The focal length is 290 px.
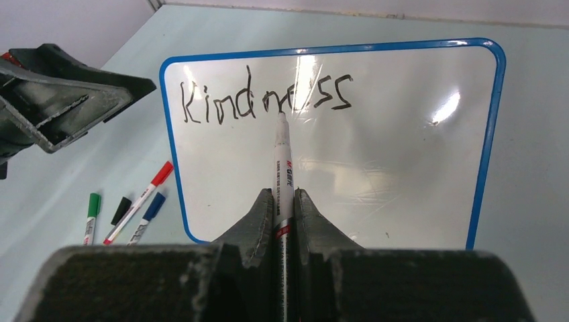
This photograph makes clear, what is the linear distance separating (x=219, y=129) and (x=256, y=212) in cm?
19.9

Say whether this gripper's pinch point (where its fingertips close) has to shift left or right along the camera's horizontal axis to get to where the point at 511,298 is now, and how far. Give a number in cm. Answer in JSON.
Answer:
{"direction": "right", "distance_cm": 2.5}

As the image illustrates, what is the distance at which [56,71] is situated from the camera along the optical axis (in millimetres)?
314

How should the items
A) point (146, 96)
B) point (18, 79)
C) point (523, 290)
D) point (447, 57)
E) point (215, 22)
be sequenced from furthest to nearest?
point (215, 22), point (146, 96), point (18, 79), point (447, 57), point (523, 290)

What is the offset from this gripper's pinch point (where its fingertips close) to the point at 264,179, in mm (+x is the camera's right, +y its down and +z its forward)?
(-23, 0, 148)

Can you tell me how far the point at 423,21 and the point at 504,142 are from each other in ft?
0.86

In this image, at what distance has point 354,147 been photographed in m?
0.26

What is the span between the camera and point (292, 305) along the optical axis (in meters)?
0.09

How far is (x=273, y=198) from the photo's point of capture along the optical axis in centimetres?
12.6

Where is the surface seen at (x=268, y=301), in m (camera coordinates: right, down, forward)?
(-0.006, 0.043, 0.089)

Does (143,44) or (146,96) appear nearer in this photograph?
(146,96)

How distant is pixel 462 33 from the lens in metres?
0.45

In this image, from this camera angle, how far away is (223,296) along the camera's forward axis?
0.04 meters

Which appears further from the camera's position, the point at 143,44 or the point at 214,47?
the point at 143,44

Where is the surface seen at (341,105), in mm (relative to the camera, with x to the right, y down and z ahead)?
(48, -49, 250)

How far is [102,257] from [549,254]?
37.8 centimetres

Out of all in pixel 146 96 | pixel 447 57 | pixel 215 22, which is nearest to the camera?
pixel 447 57

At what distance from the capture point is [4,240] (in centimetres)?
44.4

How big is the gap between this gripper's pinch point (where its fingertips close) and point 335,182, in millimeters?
135

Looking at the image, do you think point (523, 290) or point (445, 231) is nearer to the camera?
point (523, 290)

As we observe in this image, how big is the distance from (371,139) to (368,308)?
0.23m

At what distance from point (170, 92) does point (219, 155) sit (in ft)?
0.27

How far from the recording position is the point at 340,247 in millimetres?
77

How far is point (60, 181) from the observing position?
1.596ft

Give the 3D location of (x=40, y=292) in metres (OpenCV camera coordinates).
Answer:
(-0.028, 0.015, 0.032)

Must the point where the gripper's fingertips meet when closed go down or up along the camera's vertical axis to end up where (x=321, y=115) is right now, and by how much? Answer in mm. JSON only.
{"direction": "up", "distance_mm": 59}

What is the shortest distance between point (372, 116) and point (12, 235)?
0.56 meters
